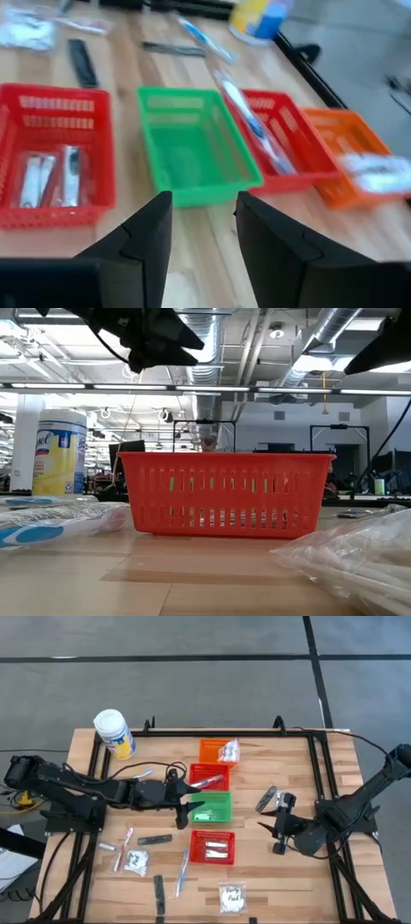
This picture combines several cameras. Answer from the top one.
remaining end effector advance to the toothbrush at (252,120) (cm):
26.7
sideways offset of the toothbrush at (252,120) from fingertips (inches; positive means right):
3.4
